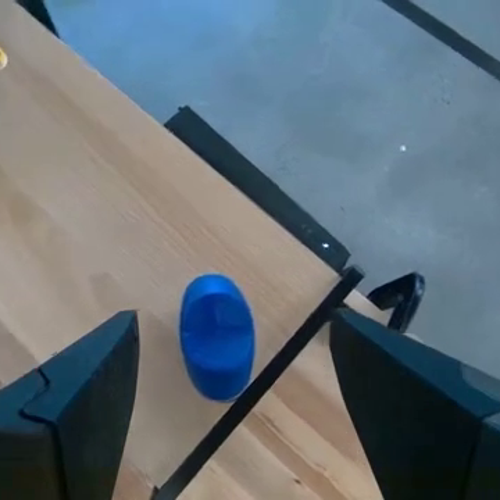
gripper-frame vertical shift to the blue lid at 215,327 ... Down 6.5 cm.
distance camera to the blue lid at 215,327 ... 23.8 cm.
